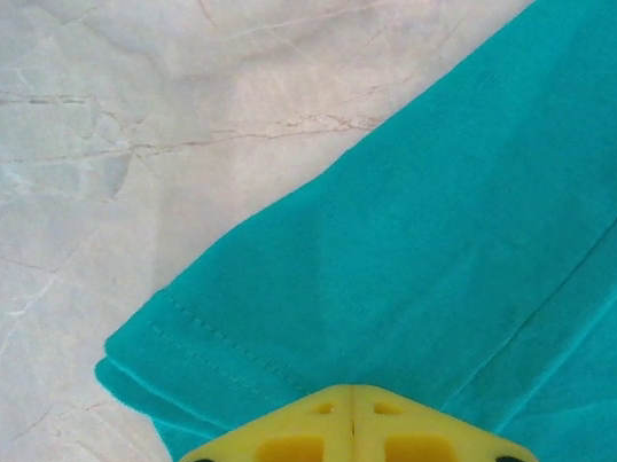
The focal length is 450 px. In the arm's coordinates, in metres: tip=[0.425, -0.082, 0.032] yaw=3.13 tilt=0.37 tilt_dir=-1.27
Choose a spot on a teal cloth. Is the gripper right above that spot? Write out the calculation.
Teal cloth: pixel (506, 261)
Going straight down, the gripper lands at: (358, 391)
Error right in the image ≈ 0.030 m
Error up in the image ≈ 0.031 m
Image right, in the arm's axes = (cos(yaw), sin(yaw)) = (cos(3.13), sin(3.13)) = (-1.000, 0.012)
Image up, in the arm's axes = (-sin(yaw), cos(yaw)) = (-0.012, -1.000)
Move = error right × image right + error up × image up = 0.030 × (-1.000, 0.012) + 0.031 × (-0.012, -1.000) = (-0.030, -0.031) m
Target = tip + move = (0.425, -0.082) + (-0.030, -0.031) = (0.395, -0.113) m
Length of the move = √((-0.030)² + (-0.031)²) = 0.043 m
Lined up (within 0.02 m)? 0.043 ≥ 0.02, so no
